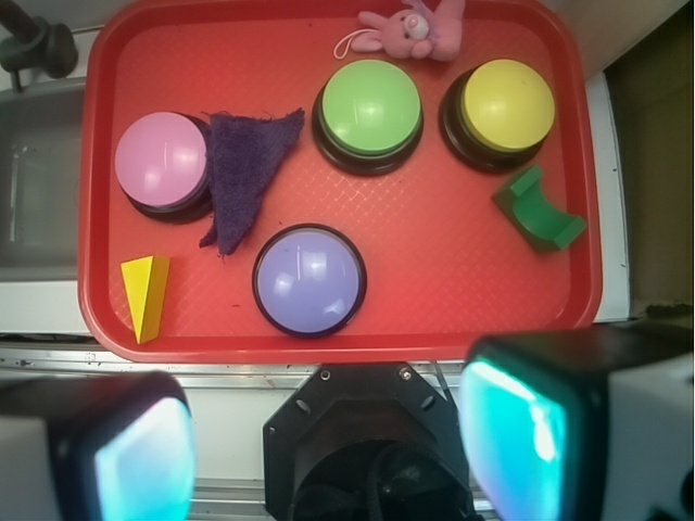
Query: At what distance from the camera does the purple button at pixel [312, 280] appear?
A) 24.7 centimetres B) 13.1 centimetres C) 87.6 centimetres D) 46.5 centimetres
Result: A
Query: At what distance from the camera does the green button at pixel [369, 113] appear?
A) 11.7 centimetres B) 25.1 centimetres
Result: B
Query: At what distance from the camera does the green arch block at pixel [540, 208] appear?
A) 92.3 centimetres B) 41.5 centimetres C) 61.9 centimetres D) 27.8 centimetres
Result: D
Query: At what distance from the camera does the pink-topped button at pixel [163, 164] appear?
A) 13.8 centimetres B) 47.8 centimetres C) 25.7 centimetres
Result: C
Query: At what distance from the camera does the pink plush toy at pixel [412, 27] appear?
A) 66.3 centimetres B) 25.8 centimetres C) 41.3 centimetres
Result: B
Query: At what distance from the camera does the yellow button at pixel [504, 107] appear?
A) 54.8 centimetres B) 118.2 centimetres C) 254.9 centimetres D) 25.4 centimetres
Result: D
